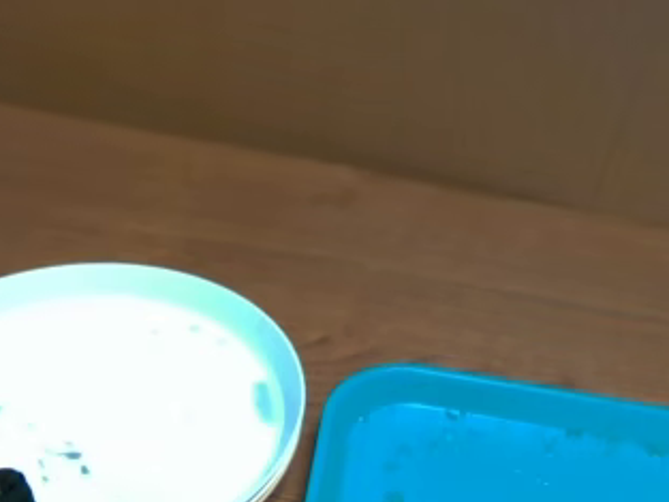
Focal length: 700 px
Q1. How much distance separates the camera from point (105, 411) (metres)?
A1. about 0.314 metres

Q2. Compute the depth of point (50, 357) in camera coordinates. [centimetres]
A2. about 34.1 centimetres

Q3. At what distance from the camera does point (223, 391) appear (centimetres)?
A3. about 33.3 centimetres

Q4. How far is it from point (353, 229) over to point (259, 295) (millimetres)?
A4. about 116 millimetres

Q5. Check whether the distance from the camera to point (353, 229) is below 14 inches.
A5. no

